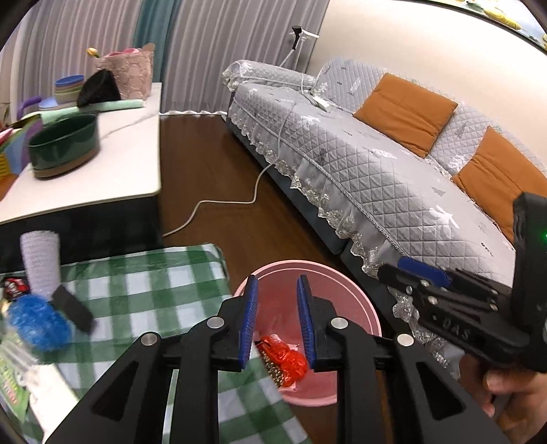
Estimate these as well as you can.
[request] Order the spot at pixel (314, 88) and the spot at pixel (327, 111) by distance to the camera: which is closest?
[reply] spot at pixel (327, 111)
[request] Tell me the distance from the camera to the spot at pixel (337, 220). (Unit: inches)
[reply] 26.9
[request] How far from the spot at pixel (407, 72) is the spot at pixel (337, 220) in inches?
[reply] 47.0
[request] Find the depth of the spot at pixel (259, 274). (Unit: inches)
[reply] 13.6
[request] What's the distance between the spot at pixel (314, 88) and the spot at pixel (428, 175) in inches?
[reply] 52.9
